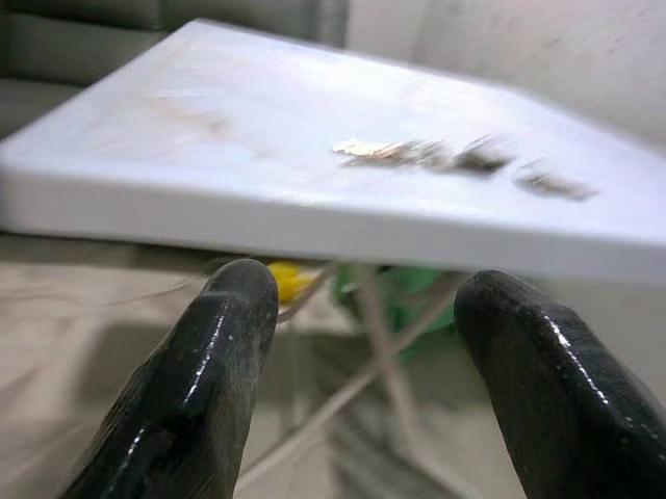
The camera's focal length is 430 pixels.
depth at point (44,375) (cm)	94.7
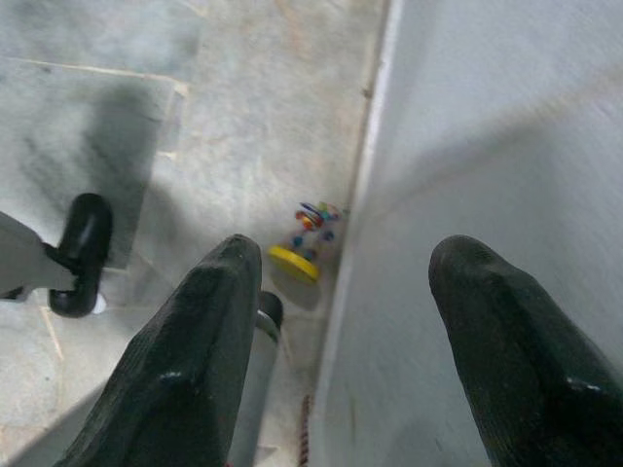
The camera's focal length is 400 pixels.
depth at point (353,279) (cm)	52.0
